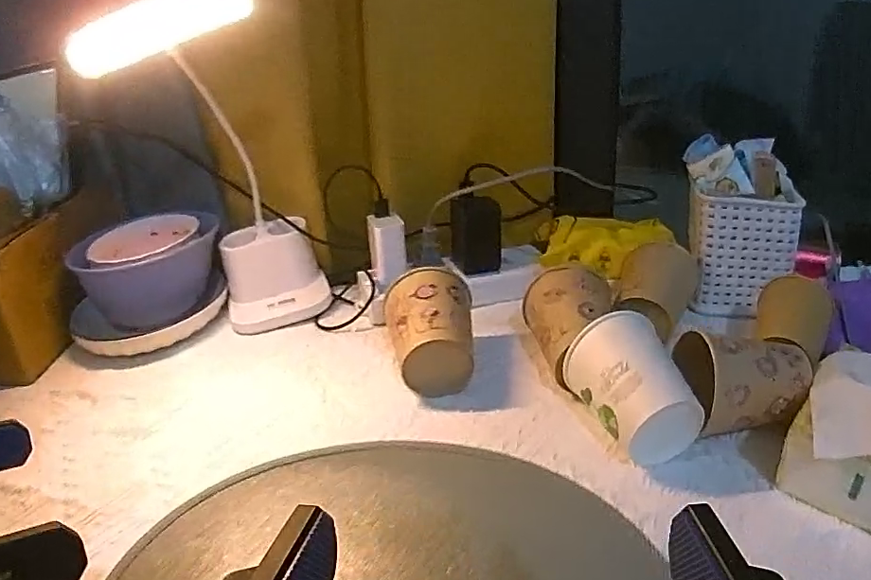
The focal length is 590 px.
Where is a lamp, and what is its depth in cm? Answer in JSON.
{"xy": [275, 287], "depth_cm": 54.5}
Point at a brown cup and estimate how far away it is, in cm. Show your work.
Location: (428, 316)
Opposite edges: (389, 333), (471, 329)
Size in the image = sqrt((471 - 389)^2 + (333 - 329)^2) = 82 px
True size: about 6.1 cm
Distance = focal length * true size / size in the image = 590 * 6.1 / 82 = 43.9 cm
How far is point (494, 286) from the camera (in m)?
0.55
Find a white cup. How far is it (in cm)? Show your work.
Location: (617, 367)
Opposite edges: (590, 323), (671, 457)
Size in the image = sqrt((671 - 590)^2 + (457 - 323)^2) = 157 px
True size: about 10.1 cm
Distance = focal length * true size / size in the image = 590 * 10.1 / 157 = 38.0 cm
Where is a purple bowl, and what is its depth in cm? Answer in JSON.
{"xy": [144, 295], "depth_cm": 46.0}
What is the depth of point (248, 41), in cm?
43.0
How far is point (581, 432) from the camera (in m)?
0.39
